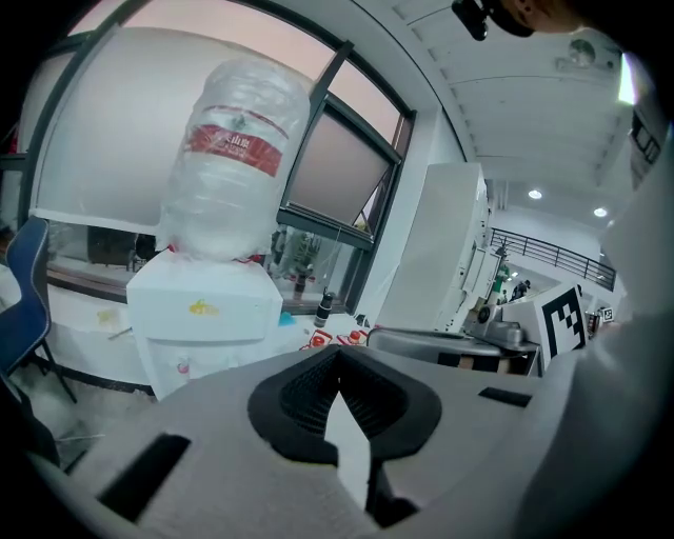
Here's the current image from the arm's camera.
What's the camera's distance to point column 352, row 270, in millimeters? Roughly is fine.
1551 millimetres
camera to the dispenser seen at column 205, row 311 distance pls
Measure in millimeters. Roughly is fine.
232 millimetres
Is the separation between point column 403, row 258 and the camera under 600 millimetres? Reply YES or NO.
NO
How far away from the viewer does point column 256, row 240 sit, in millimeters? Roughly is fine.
367 millimetres
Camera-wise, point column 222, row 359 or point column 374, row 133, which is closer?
Point column 222, row 359
